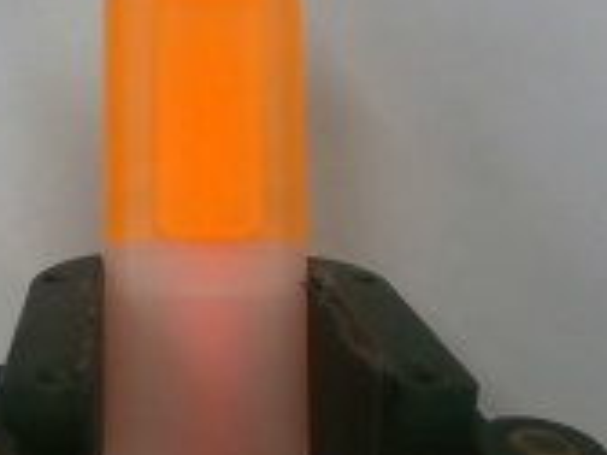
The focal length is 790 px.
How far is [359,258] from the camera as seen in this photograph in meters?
0.130

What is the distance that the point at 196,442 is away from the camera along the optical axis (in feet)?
0.270

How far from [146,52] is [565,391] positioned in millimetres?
83

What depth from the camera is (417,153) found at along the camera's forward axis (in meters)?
0.135

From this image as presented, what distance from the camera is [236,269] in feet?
0.280

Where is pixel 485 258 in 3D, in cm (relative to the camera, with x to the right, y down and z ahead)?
(2.8, 0.5, 13.1)

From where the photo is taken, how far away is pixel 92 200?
0.420 feet

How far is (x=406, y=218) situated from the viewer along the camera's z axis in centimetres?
13.2

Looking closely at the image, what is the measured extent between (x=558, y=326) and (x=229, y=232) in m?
0.066

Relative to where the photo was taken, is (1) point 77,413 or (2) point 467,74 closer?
(1) point 77,413

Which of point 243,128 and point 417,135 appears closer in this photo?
point 243,128

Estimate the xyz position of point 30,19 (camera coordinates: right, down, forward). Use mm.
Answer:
(-48, -37, 135)

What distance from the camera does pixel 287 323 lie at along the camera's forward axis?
0.088 meters

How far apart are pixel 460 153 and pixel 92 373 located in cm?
8.1

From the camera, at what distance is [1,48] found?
0.133m

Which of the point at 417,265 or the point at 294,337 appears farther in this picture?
the point at 417,265

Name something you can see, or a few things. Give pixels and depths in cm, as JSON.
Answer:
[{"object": "orange marker", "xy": [204, 388], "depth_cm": 8.3}]

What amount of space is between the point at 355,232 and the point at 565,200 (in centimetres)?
3.3
